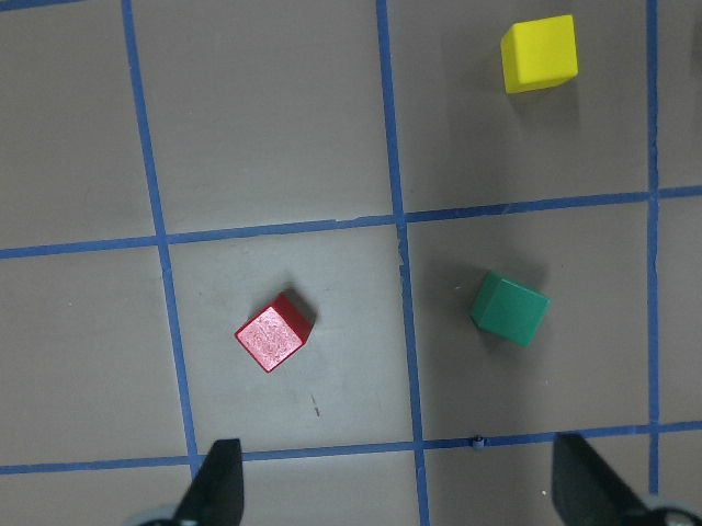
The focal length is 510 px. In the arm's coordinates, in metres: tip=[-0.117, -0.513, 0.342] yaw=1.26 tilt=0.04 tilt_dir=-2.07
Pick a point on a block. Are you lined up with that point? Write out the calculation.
Block: pixel (540, 55)
Going straight down, the gripper lands at: (382, 285)
Error right in the picture ≈ 0.133 m
Error up in the picture ≈ 0.199 m
Picture right, in the arm's axes = (cos(yaw), sin(yaw)) = (cos(1.26), sin(1.26)) = (0.306, 0.952)
Picture up, in the arm's axes = (-sin(yaw), cos(yaw)) = (-0.952, 0.306)
Move = error right × picture right + error up × picture up = 0.133 × (0.306, 0.952) + 0.199 × (-0.952, 0.306) = (-0.149, 0.188) m
New position = tip + move = (-0.117, -0.513) + (-0.149, 0.188) = (-0.266, -0.325) m
Length of the move = √((-0.149)² + 0.188²) = 0.240 m
Lined up (within 0.02 m)? 0.240 ≥ 0.02, so no
